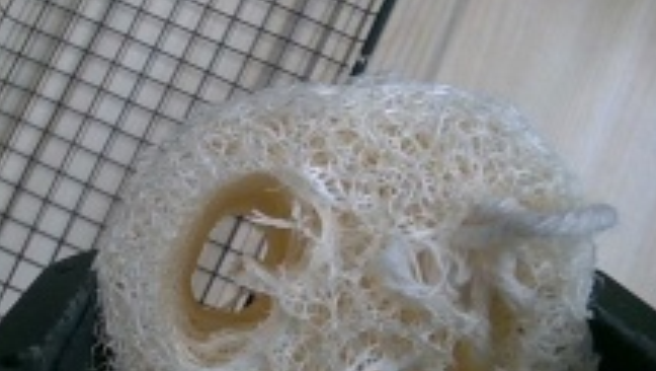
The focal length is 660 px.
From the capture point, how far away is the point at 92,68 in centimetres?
27.9

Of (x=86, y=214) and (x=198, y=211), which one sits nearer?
(x=198, y=211)

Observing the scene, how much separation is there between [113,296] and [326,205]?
29 millimetres

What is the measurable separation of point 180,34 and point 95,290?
222 millimetres

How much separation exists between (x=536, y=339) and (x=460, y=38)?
242mm

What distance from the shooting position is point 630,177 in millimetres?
302

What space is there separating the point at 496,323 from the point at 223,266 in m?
0.202

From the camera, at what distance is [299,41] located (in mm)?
293

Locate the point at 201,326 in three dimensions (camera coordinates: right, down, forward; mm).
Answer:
(-16, 17, 79)

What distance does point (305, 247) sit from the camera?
7.6cm

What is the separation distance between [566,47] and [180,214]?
0.883 ft

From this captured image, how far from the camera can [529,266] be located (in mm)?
79

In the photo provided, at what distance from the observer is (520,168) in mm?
79

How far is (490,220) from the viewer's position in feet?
0.255

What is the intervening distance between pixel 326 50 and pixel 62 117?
11.7cm

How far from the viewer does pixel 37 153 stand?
10.59 inches

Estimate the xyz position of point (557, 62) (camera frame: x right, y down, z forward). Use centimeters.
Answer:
(9.9, -5.3, 30.7)

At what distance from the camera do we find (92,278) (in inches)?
3.28

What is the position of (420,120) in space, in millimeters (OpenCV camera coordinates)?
(10, -7, 79)

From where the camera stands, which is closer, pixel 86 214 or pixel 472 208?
pixel 472 208

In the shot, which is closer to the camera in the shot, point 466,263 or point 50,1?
point 466,263
